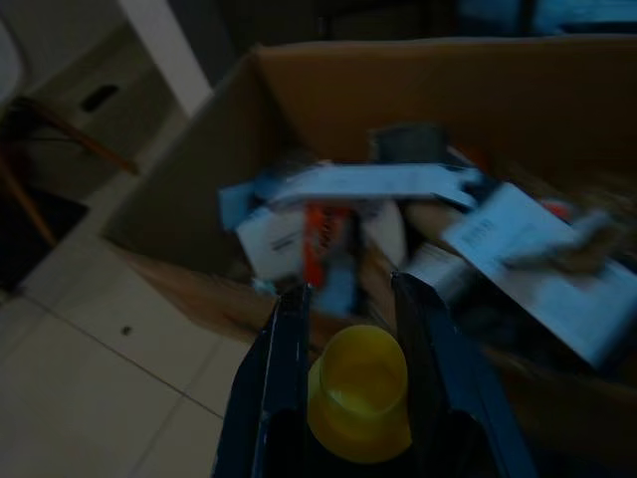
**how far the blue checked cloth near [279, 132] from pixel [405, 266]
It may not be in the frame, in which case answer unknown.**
unknown

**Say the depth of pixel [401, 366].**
about 8.6 cm

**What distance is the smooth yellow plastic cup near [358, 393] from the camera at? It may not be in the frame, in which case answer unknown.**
about 9.2 cm

